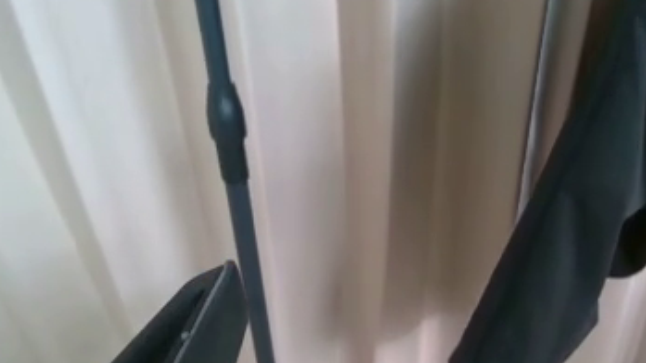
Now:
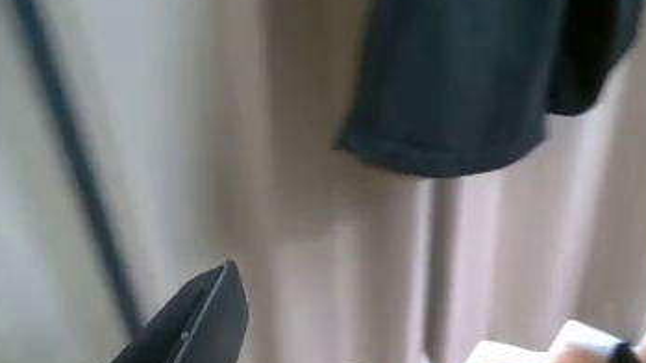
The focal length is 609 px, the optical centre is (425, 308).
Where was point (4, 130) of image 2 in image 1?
[186, 245]
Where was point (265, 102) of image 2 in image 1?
[383, 244]
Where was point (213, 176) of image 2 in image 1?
[334, 284]
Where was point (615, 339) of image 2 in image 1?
out of view
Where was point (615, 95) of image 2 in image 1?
out of view
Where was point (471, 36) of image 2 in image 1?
[542, 323]
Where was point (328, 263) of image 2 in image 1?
[415, 351]
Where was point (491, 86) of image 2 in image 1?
[553, 341]
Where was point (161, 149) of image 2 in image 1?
[299, 265]
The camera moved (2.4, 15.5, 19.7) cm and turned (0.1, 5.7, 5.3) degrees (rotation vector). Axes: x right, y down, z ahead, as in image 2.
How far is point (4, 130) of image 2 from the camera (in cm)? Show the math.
Match in image 1: (186, 245)
Lens distortion: small
With the camera's turn undone = (186, 245) rotated by (-0.1, -5.7, -5.3) degrees = (108, 269)
Disparity in y = 269 - 130 = 139 px
Pixels from centre = 269 - 308 = -39 px
Depth = (focal length * move down - pixels from centre * move ahead) / disparity = (609 * 15.5 - (-39) * 19.7) / 139 = (9439.5 - (-768.3)) / 139 = 10207.8 / 139 = 73.4 cm
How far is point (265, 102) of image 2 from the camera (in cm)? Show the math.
Match in image 1: (383, 244)
Lens distortion: small
With the camera's turn undone = (383, 244) rotated by (-0.1, -5.7, -5.3) degrees = (316, 251)
Disparity in y = 251 - 102 = 149 px
Pixels from centre = 251 - 308 = -57 px
Depth = (focal length * move down - pixels from centre * move ahead) / disparity = (609 * 15.5 - (-57) * 19.7) / 149 = (9439.5 - (-1122.9)) / 149 = 10562.4 / 149 = 70.9 cm
